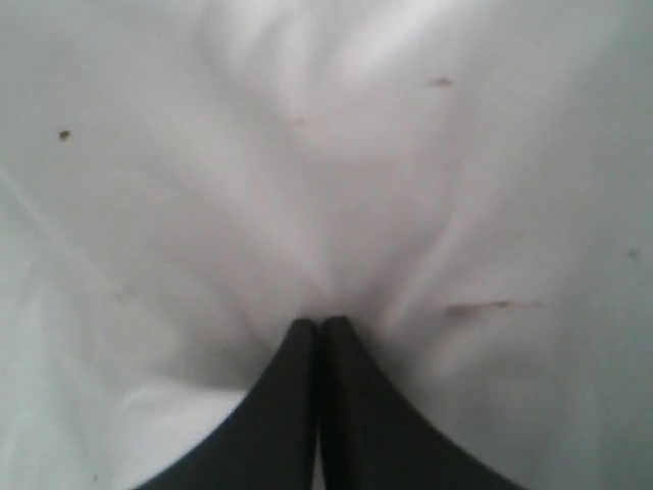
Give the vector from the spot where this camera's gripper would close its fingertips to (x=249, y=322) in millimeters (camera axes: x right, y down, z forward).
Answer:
(-18, -8, 3)

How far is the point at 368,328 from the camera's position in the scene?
0.118m

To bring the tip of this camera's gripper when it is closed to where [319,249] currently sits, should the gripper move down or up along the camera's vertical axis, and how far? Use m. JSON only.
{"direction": "up", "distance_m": 0.026}

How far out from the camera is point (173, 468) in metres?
0.063

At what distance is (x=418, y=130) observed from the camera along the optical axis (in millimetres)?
114

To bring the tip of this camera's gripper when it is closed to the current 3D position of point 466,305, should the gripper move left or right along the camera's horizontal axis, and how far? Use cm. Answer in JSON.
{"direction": "right", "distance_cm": 3.2}

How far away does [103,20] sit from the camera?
0.126 metres

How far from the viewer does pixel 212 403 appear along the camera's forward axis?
126 mm

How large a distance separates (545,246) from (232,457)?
0.078 m

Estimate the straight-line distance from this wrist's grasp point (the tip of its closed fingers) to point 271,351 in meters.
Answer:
0.013

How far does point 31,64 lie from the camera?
130 millimetres

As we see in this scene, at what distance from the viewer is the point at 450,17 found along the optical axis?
11.1cm

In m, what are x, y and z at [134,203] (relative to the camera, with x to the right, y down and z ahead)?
(-0.048, -0.005, 0.127)

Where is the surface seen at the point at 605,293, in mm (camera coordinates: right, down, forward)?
(59, 14, 107)

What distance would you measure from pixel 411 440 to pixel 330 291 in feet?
0.168

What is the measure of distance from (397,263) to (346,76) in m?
0.044

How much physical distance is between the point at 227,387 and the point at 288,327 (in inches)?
0.87

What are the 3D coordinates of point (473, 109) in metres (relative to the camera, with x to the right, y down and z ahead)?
(0.033, -0.025, 0.111)

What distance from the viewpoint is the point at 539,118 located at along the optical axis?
0.354 feet

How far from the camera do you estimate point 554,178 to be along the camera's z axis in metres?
0.108

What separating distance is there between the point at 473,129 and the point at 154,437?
10.8cm

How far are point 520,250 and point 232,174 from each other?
2.69 inches
